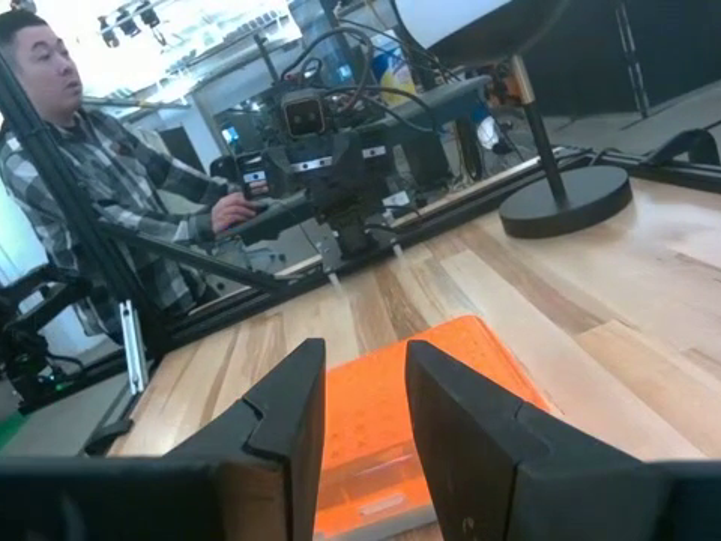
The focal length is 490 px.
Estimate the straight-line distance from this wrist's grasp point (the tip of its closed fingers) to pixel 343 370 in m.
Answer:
0.269

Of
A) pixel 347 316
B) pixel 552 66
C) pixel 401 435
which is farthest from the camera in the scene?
pixel 552 66

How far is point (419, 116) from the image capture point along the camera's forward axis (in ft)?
3.992

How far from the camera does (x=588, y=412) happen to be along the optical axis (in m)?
0.330

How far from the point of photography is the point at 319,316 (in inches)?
25.98

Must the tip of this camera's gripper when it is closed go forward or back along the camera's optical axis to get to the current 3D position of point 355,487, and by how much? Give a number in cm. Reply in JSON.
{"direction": "forward", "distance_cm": 16.9}

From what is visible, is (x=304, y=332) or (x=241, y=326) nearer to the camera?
(x=304, y=332)

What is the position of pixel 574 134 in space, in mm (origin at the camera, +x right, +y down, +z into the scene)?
(1768, -1129, 4211)

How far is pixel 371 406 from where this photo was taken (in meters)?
0.318

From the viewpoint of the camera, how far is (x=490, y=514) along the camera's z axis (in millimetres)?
67

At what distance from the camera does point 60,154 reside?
0.677 meters

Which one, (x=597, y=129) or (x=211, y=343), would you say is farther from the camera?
(x=597, y=129)

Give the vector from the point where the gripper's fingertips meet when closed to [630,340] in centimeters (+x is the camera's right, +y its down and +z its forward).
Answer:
(19.8, 3.3, 26.9)

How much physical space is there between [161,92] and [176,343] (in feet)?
13.286

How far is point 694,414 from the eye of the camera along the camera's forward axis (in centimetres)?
29.9

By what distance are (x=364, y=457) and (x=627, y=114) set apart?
176.96 inches

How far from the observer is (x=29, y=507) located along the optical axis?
0.034 meters

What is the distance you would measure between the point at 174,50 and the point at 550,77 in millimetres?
3237

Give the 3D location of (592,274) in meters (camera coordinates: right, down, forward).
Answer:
(0.219, 0.004, 0.482)

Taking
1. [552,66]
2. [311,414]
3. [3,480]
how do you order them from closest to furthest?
[3,480]
[311,414]
[552,66]

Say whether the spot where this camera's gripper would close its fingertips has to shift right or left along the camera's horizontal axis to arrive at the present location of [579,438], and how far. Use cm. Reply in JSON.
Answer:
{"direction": "right", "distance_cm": 2.7}

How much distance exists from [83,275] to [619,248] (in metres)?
0.791

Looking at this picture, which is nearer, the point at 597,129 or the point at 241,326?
the point at 241,326

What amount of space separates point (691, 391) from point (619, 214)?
307 mm

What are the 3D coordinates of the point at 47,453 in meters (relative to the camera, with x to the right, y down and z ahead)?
(-0.416, 0.243, 0.610)

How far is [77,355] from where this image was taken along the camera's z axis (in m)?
0.840

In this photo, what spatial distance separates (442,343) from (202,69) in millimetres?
4395
